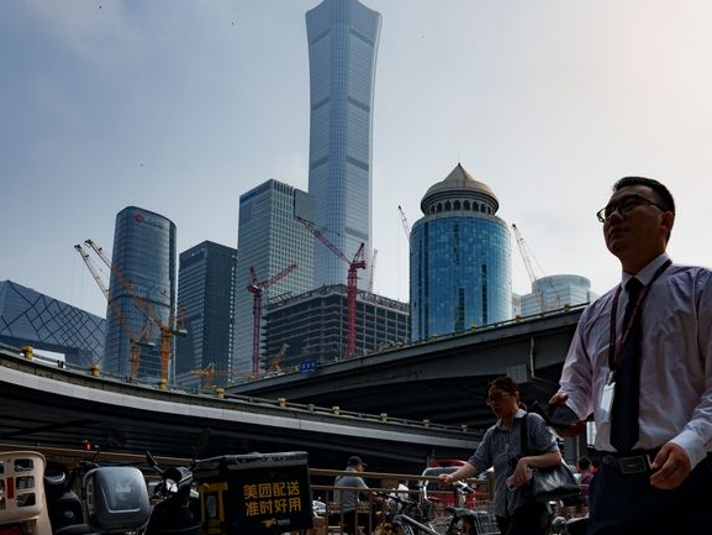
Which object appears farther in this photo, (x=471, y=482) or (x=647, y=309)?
(x=471, y=482)

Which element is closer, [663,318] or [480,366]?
[663,318]

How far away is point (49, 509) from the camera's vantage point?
6118 mm

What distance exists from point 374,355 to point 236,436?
422 inches

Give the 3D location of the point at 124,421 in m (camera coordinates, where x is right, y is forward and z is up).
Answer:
(-13.32, 46.38, -8.88)

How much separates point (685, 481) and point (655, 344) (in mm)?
465

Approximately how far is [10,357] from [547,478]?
34450 mm

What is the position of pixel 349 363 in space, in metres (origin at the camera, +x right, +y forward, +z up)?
(-0.42, 56.60, -6.87)

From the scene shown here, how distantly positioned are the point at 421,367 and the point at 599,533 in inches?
1960

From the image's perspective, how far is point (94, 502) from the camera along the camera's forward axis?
580 cm

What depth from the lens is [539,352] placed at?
145 feet

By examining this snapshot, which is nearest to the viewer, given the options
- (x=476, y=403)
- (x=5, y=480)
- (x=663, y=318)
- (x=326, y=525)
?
(x=663, y=318)

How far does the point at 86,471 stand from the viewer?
21.2 ft

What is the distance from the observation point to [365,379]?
184 feet

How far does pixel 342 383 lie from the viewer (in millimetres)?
58074

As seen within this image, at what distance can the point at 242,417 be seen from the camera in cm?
4664

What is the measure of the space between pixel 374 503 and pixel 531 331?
37.3 m

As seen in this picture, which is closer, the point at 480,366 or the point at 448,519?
the point at 448,519

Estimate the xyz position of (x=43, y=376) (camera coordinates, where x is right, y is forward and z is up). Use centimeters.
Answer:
(-1436, 3736, -501)

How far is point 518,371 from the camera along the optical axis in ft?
148

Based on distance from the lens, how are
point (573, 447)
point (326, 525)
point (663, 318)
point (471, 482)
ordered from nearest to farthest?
point (663, 318)
point (326, 525)
point (471, 482)
point (573, 447)

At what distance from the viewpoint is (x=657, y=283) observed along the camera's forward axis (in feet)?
9.11

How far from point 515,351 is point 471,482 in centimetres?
3691
